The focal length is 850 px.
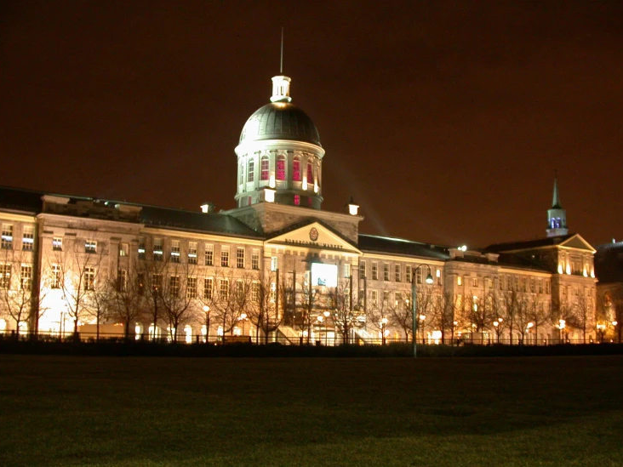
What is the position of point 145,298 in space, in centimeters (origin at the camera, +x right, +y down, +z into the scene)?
(-1538, 601, 7924)

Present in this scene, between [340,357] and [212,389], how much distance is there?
105 feet

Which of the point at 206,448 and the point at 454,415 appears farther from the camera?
the point at 454,415

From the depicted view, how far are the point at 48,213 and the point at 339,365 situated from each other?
42754mm

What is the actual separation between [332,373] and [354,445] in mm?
19121

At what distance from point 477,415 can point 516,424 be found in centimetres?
145

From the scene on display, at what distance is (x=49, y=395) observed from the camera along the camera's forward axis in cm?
2115

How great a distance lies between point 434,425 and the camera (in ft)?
55.7

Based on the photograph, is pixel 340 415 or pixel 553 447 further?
pixel 340 415

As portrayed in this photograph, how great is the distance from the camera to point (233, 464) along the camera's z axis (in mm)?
12765

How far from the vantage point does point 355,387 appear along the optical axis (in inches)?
1033

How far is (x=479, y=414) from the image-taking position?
62.1ft

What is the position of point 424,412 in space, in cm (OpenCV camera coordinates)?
(253, 404, 1917)

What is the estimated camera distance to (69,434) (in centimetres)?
1517

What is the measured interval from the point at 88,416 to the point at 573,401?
12.5 meters

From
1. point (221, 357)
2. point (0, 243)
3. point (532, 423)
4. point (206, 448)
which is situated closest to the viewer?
point (206, 448)

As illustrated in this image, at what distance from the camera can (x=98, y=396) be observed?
843 inches

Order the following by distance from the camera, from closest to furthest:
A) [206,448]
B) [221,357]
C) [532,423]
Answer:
1. [206,448]
2. [532,423]
3. [221,357]

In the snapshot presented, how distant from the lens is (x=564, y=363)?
47.3 metres

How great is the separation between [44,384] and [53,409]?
6.32m

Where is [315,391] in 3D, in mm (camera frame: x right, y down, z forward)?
(109, 4510, 24297)

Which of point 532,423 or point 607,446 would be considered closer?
point 607,446

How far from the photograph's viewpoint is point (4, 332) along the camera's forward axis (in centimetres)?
6899
